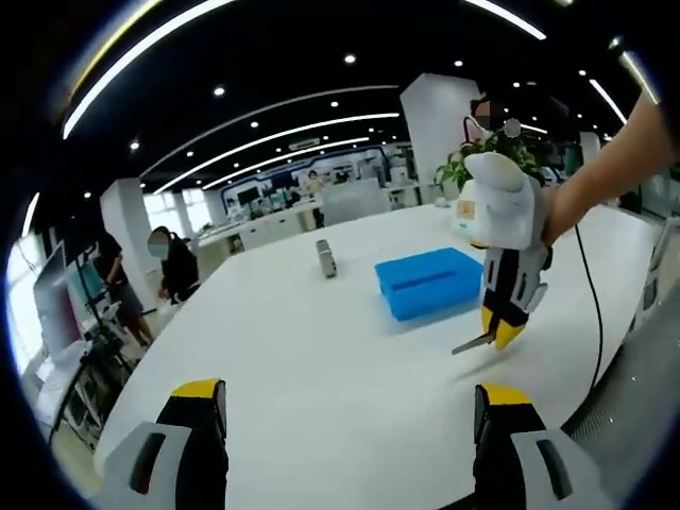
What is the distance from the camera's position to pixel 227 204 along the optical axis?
4.716 m

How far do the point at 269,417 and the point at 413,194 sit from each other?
3.671 meters

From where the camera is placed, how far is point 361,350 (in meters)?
0.300

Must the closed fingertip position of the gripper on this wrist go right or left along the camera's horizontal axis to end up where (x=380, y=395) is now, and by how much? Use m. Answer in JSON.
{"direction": "right", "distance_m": 0.029}

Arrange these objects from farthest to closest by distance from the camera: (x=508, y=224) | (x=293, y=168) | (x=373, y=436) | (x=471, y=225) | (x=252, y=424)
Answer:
(x=293, y=168) → (x=252, y=424) → (x=373, y=436) → (x=471, y=225) → (x=508, y=224)

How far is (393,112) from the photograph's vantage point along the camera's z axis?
3974 mm

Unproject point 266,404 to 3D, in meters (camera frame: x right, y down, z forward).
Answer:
(-0.108, 0.163, 0.235)

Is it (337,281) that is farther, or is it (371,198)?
(371,198)

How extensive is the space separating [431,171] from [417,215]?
2.730 m

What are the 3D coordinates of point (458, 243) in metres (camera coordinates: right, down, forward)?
(0.293, -0.086, 0.562)

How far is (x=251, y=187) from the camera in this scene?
470.4 centimetres

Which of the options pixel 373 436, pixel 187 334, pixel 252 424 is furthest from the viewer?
pixel 187 334

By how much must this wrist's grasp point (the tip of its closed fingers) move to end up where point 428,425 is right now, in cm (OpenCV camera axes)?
(7.2, 8.9, 5.8)

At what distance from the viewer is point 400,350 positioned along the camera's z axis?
0.924 feet

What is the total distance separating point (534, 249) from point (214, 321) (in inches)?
23.62

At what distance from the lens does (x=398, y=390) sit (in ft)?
0.735

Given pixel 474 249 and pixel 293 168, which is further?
pixel 293 168

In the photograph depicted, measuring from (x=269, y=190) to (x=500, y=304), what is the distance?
5397mm

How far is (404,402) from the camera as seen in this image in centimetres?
20.8

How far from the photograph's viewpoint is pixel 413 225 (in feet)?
2.687

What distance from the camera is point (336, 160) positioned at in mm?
4734

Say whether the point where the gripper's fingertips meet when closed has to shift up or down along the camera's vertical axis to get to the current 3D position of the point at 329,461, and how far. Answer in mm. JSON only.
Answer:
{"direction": "down", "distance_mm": 119}

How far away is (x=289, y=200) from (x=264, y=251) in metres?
4.340

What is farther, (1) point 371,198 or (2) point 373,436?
(1) point 371,198

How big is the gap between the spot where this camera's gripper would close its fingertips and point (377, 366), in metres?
0.163

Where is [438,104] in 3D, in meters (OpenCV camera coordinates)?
(1.257, -2.484, 2.381)

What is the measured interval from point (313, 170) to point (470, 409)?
17.449 ft
